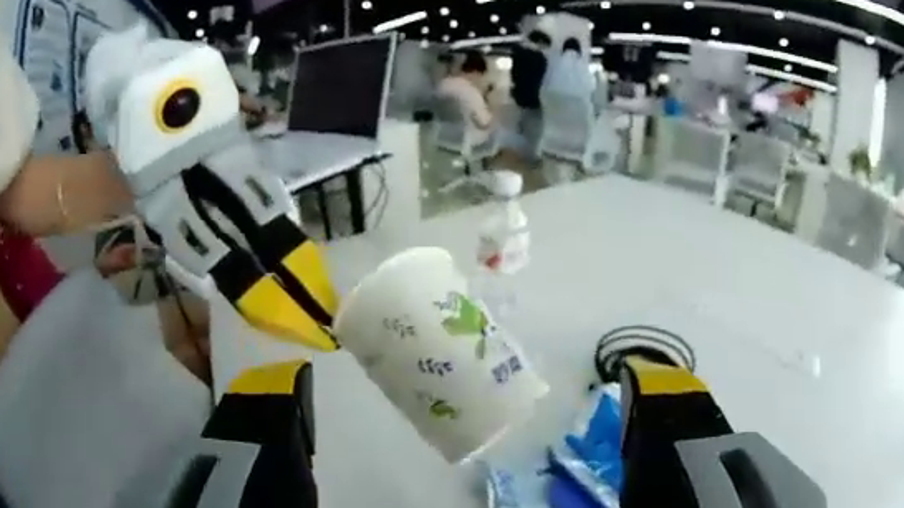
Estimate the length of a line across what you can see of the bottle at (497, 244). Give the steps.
Physical size ≈ 6.0 cm
Edge pixels: (479, 243), (529, 246)
Size in pixels = √((529 - 479)² + (246 - 243)²) = 50 px
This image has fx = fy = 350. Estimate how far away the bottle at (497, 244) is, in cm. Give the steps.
Depth = focal length · physical size / size in pixels = 350 · 6.0 / 50 = 42.0 cm
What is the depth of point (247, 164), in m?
0.166
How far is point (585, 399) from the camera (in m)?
0.300
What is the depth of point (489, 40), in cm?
473.5
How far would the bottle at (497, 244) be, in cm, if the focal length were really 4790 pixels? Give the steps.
Depth = focal length · physical size / size in pixels = 4790 · 6.0 / 50 = 574.8 cm
